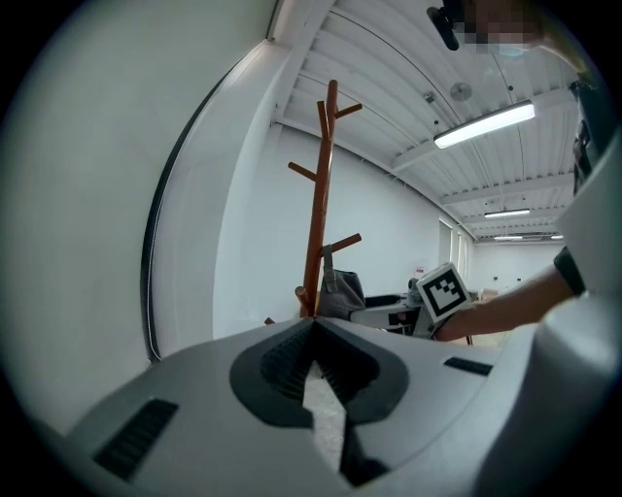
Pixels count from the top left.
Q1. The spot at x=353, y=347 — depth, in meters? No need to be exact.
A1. Approximately 0.07 m.

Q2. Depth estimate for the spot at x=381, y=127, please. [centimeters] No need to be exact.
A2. 143 cm.

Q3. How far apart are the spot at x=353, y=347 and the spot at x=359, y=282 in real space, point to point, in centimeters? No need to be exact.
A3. My estimate is 24 cm.

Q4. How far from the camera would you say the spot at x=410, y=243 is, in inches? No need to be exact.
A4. I'd say 91 in.

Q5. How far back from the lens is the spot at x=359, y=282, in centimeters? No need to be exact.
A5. The camera is 29 cm from the spot at x=359, y=282.

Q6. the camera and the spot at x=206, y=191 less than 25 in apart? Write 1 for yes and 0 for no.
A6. 1

